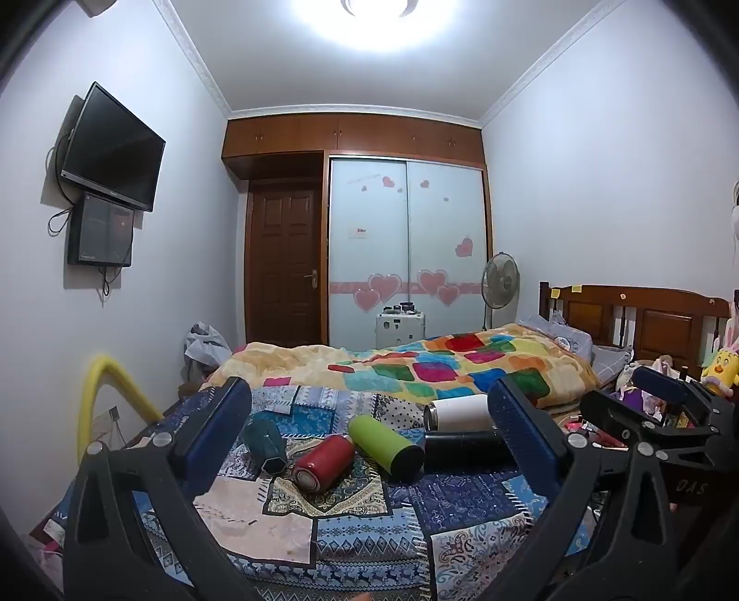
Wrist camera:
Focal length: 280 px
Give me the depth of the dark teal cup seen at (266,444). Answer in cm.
I'd estimate 40.5 cm.
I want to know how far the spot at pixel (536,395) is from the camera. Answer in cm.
I'd say 86.3 cm.
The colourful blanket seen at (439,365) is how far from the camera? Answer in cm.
Estimated at 107.5 cm.
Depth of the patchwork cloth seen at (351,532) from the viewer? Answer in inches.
It's 10.3 in away.
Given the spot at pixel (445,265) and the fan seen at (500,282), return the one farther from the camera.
The spot at pixel (445,265) is farther.
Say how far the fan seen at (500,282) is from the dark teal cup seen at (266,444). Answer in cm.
Somewhere around 197.5 cm.
